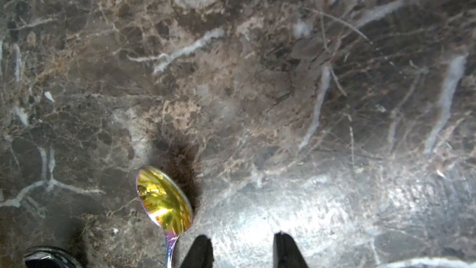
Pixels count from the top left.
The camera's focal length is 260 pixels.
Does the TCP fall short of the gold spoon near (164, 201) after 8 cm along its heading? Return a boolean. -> false
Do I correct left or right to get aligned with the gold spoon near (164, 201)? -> left
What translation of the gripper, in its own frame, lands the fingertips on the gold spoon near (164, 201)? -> left 4.4 cm / down 2.9 cm / forward 4.5 cm
